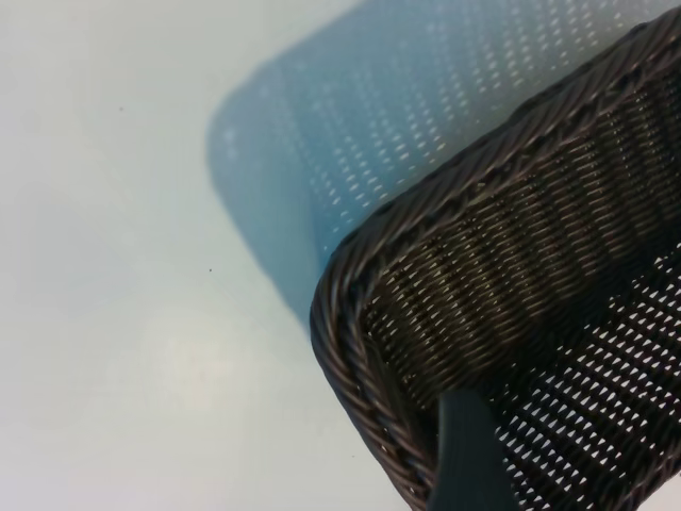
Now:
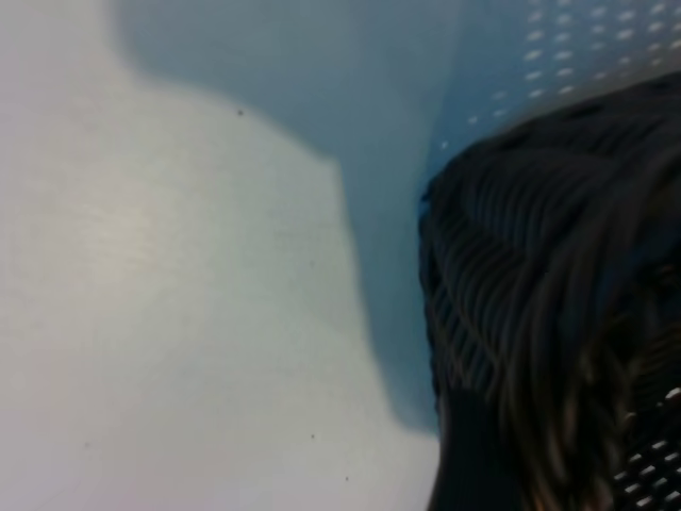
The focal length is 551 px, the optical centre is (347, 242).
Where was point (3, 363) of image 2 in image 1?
[128, 386]
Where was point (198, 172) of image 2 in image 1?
[191, 262]
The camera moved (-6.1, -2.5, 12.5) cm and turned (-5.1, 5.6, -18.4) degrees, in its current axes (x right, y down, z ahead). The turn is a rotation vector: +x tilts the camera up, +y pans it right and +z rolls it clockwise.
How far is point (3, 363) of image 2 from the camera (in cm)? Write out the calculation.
In image 1: (128, 386)
Lens distortion: small
Corrected for the turn = (128, 386) rotated by (5.1, -5.6, 18.4) degrees = (39, 254)
Shift in y = 254 - 363 = -109 px
Pixels from centre = 254 - 242 = 12 px
Depth = (focal length * move down - pixels from centre * move ahead) / shift = (551 * (-2.5) - 12 * 12.5) / (-109) = (-1377.5 - 150) / (-109) = -1527.5 / (-109) = 14.0 cm
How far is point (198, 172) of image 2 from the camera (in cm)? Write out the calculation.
In image 1: (191, 262)
Lens distortion: small
Corrected for the turn = (191, 262) rotated by (5.1, -5.6, 18.4) degrees = (141, 153)
Shift in x = 141 - 198 = -57 px
Pixels from centre = 141 - 347 = -206 px
Depth = (focal length * move right - pixels from centre * move ahead) / shift = (551 * (-6.1) - (-206) * 12.5) / (-57) = (-3361.1 - (-2575)) / (-57) = -786.1 / (-57) = 13.8 cm
